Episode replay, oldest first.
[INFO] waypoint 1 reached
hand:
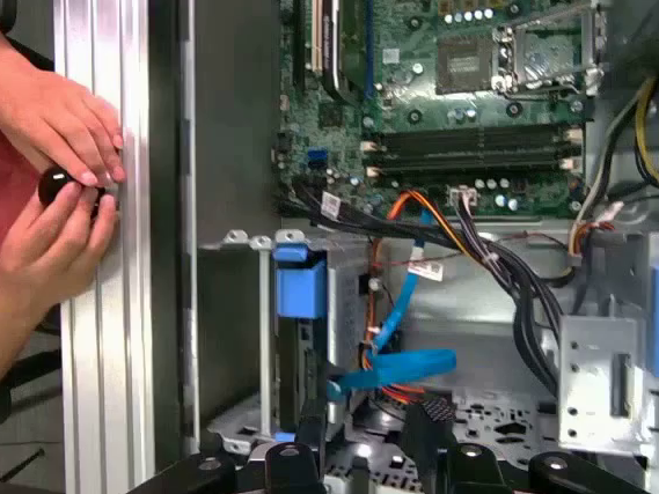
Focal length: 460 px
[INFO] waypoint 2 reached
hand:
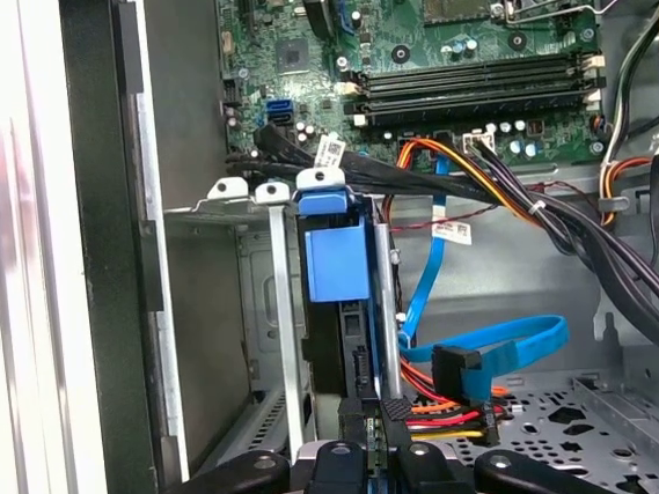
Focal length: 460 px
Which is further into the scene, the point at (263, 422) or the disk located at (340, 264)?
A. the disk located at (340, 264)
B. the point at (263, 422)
B. the point at (263, 422)
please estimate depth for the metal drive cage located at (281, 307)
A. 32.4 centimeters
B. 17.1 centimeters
B. 17.1 centimeters
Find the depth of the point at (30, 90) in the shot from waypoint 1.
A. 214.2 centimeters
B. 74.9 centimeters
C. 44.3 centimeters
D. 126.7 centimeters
C. 44.3 centimeters
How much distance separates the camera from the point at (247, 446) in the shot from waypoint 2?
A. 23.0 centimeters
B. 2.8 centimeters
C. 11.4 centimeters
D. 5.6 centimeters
A. 23.0 centimeters
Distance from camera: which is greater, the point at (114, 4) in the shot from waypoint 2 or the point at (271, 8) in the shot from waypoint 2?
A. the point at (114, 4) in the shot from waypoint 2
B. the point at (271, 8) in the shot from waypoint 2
B. the point at (271, 8) in the shot from waypoint 2
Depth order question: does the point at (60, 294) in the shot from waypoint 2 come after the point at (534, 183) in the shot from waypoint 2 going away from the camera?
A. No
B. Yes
B. Yes
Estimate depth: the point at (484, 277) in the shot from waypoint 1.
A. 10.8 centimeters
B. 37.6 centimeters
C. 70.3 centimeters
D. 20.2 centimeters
B. 37.6 centimeters
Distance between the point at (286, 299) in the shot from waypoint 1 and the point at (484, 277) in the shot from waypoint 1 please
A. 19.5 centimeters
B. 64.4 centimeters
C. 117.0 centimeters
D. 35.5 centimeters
A. 19.5 centimeters
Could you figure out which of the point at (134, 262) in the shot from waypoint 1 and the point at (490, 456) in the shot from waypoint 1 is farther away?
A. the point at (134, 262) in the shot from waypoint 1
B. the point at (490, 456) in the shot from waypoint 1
A. the point at (134, 262) in the shot from waypoint 1
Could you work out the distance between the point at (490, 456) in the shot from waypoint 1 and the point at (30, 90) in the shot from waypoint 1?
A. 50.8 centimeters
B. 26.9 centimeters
A. 50.8 centimeters
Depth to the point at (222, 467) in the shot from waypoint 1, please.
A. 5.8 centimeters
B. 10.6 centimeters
B. 10.6 centimeters
